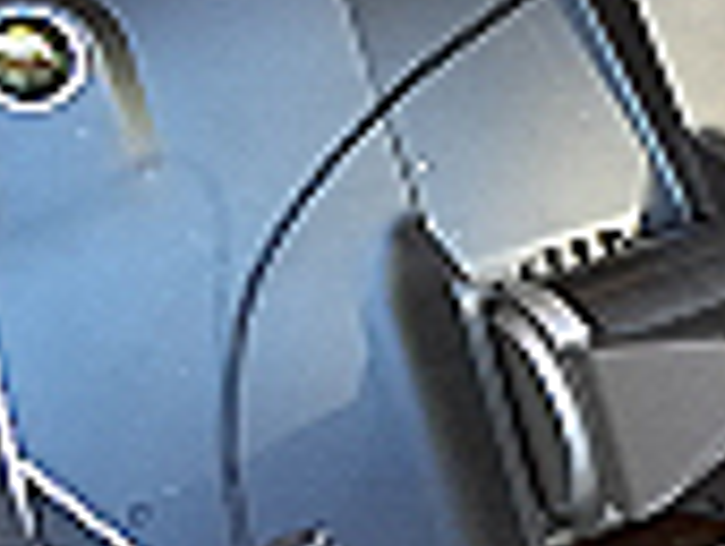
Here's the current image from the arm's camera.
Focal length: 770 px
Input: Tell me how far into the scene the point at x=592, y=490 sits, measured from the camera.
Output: Looks like 345 mm.
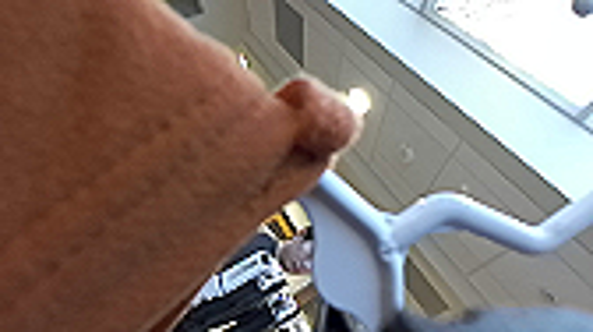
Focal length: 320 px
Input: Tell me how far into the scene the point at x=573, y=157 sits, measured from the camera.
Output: Looks like 1474 mm.
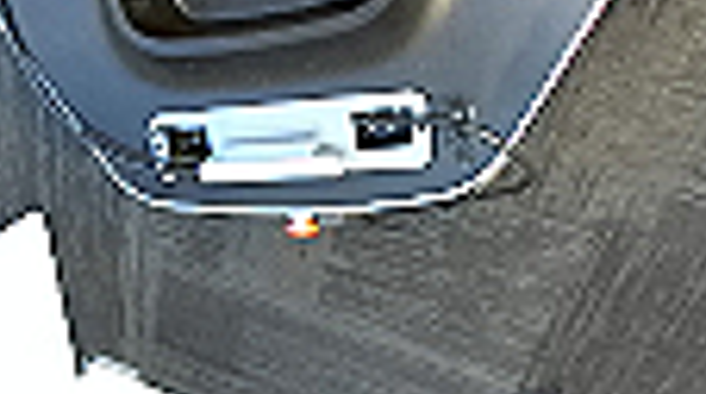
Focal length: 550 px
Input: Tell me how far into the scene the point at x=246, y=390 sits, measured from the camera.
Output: Looks like 948 mm.
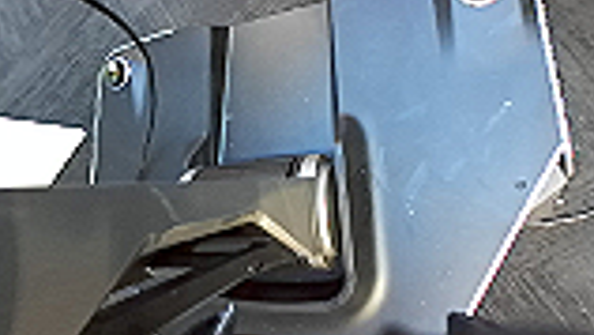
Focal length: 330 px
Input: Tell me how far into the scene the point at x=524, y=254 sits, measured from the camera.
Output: Looks like 576 mm.
